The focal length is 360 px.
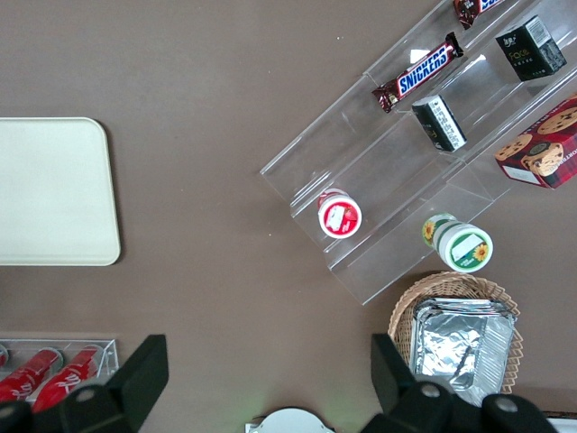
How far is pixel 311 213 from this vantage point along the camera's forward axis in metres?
0.577

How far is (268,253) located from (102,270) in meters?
0.299

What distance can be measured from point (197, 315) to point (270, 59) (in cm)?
45.8

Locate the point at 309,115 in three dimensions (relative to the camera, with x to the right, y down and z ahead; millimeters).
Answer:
(25, -155, 564)

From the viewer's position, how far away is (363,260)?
0.577 meters

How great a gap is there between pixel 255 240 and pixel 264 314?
0.143 metres

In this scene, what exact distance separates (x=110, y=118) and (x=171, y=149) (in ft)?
0.346

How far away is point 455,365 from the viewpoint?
58.7 centimetres

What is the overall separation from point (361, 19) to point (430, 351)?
1.730 ft

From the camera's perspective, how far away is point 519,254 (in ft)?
2.023

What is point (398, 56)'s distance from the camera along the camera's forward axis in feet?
1.761

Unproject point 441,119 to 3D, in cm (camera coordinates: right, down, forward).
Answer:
(17.2, -11.0, 41.8)

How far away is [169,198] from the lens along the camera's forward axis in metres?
0.604

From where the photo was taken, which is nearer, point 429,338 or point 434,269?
point 429,338

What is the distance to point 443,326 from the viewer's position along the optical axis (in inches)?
22.71

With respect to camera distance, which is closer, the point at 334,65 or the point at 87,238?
the point at 334,65

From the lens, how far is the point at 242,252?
0.623m

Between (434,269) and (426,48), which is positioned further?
(434,269)

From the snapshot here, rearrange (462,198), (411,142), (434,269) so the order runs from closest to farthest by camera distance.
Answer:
(462,198)
(411,142)
(434,269)

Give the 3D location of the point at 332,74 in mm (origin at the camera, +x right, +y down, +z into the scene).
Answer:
(58, -214, 549)

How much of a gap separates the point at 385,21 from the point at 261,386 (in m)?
0.666

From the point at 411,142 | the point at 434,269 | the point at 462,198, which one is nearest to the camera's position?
the point at 462,198

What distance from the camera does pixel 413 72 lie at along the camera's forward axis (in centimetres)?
47.1
